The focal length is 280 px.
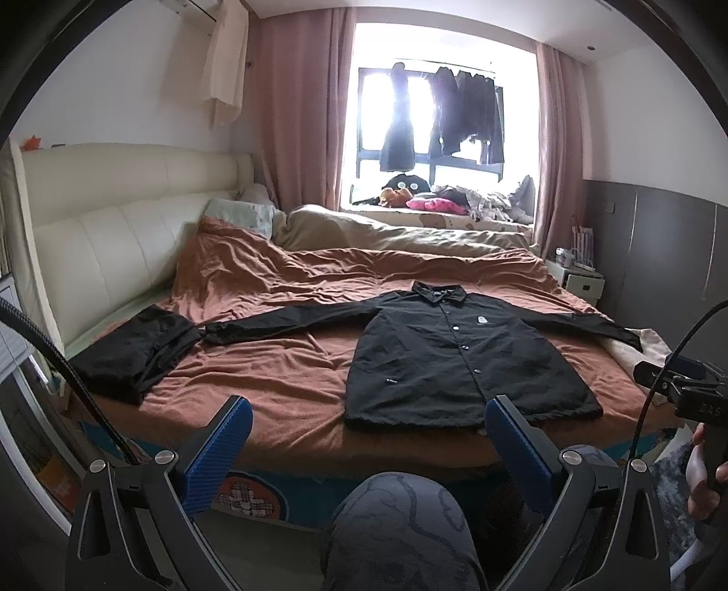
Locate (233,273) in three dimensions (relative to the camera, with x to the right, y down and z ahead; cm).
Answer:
(-48.5, -15.3, 94.5)

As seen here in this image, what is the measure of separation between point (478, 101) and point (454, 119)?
0.30 meters

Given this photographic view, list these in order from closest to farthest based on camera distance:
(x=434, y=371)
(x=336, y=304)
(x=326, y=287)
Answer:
(x=434, y=371) → (x=336, y=304) → (x=326, y=287)

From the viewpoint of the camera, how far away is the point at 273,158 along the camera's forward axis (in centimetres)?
161.9

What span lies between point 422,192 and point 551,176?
1109 mm

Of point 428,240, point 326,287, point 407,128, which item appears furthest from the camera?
point 407,128

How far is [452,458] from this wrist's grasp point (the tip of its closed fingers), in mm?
298

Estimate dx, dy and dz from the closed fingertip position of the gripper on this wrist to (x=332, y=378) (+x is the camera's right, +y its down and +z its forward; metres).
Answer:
(-0.059, 0.083, 0.371)

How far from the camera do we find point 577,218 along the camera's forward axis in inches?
60.91

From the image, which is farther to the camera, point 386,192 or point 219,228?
point 386,192

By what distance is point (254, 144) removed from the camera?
1.55 meters

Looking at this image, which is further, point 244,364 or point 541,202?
point 541,202

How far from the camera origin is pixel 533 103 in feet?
4.97

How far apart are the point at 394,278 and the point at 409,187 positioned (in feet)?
4.92

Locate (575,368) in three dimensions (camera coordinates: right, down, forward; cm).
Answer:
(49.2, 12.5, 51.0)

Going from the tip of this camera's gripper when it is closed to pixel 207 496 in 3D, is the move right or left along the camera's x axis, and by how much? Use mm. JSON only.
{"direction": "left", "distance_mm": 53}

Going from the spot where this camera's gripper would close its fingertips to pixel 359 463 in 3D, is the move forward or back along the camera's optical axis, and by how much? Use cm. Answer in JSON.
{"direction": "forward", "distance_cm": 22.0}

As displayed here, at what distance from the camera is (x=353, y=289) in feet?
3.24

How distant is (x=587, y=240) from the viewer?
1.50 metres

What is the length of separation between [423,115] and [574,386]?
239.9cm

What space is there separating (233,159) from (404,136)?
135.3cm

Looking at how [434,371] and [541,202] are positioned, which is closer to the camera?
[434,371]

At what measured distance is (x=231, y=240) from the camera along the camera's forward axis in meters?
1.05

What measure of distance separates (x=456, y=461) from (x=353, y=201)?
219.6 centimetres

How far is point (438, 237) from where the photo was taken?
1.37m

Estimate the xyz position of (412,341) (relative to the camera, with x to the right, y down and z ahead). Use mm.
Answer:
(104, 58, 614)

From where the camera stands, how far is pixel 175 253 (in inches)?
38.22
